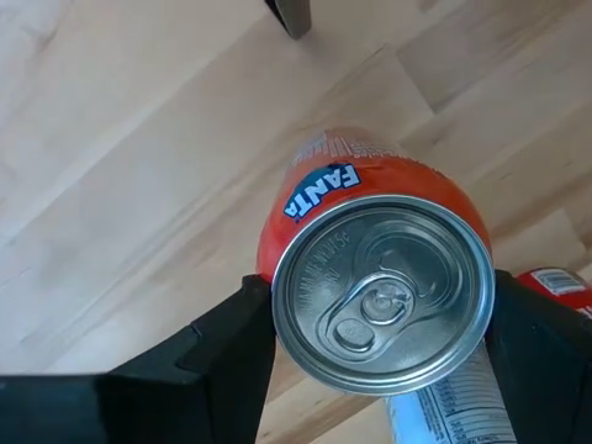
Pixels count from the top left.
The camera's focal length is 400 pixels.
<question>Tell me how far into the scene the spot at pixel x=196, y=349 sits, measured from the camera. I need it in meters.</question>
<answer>Looks like 0.068 m.</answer>
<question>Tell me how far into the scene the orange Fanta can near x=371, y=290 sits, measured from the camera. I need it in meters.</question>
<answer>Looks like 0.093 m.</answer>
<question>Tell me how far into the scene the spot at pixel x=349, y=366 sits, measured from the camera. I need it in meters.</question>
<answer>Looks like 0.098 m.</answer>
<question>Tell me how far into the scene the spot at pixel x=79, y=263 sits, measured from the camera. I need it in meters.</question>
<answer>Looks like 0.244 m.</answer>
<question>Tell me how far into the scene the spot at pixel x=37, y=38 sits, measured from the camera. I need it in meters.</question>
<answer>Looks like 0.206 m.</answer>
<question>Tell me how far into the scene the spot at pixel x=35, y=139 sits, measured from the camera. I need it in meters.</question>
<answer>Looks like 0.222 m.</answer>
